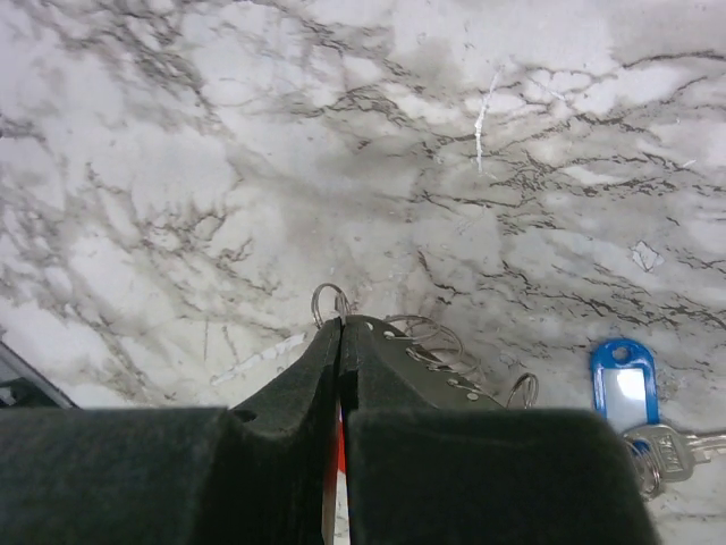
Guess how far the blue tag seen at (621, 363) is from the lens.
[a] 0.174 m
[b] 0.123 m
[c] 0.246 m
[a] 0.174 m
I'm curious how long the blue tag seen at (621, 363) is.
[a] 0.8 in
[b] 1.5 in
[b] 1.5 in
